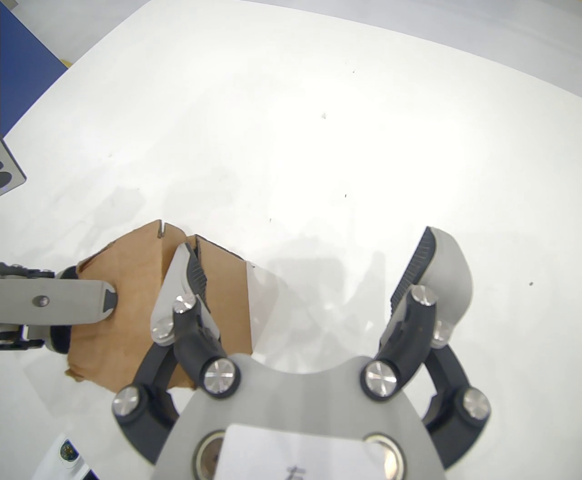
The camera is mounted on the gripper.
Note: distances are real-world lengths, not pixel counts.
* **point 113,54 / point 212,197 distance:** 40.8 cm
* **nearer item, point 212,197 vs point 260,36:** point 212,197
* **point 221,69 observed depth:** 30.8 cm
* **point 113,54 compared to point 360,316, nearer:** point 360,316
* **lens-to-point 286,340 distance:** 17.8 cm
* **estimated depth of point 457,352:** 16.1 cm
